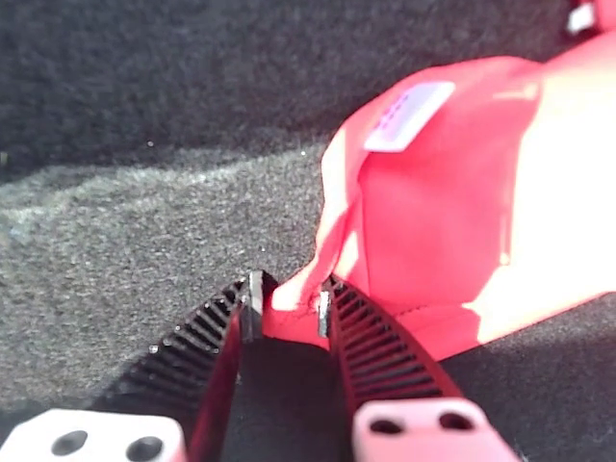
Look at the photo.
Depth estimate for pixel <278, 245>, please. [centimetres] 12.0 centimetres
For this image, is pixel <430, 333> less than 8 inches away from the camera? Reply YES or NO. YES
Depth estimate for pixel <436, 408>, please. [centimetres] 8.0 centimetres
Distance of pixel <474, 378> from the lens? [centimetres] 14.0 centimetres
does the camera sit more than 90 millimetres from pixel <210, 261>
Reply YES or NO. YES
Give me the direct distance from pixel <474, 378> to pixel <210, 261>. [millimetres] 91 millimetres
